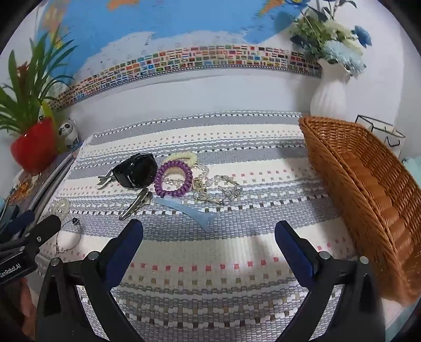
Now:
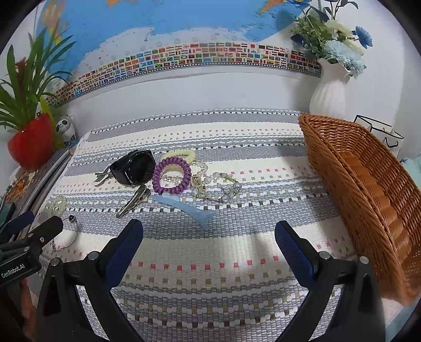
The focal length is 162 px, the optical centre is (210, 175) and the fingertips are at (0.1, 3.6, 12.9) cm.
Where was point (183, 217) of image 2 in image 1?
[185, 219]
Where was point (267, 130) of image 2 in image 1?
[268, 132]
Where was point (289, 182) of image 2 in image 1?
[290, 183]
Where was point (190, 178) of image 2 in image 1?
[191, 181]
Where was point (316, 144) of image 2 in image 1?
[316, 145]
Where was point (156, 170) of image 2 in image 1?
[158, 173]
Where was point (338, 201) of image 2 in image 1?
[338, 202]
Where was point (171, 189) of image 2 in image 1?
[173, 192]
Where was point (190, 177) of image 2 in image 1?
[191, 180]
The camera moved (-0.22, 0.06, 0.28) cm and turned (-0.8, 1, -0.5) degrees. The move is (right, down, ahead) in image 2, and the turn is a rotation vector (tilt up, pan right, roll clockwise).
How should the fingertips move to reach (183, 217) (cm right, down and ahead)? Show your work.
In image 1: (185, 219)
Lens distortion: small
With the camera's turn undone = (185, 219) rotated by (0.8, -1, 0.5) degrees = (182, 216)
Disparity in x = 182 - 183 = -1 px, too small to triangulate
Depth by eye ≈ 17.3 cm
Right of the camera ≈ -2.9 cm
Down from the camera ≈ 4.7 cm
Offset = (right, down, depth) - fingertips = (-2.9, 4.7, 17.3) - (0.1, 3.6, 12.9) = (-3.0, 1.1, 4.4) cm
Between the fingers? no
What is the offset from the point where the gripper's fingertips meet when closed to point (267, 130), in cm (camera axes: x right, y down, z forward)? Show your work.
In image 1: (268, 132)
Lens distortion: small
With the camera's turn undone = (268, 132) rotated by (0.8, -1, 0.5) degrees = (265, 130)
Disparity in x = 265 - 267 = -2 px, too small to triangulate
Depth by eye ≈ 31.1 cm
Right of the camera ≈ 11.8 cm
Down from the camera ≈ -9.3 cm
Offset = (right, down, depth) - fingertips = (11.8, -9.3, 31.1) - (0.1, 3.6, 12.9) = (11.7, -12.9, 18.2) cm
Between the fingers? no
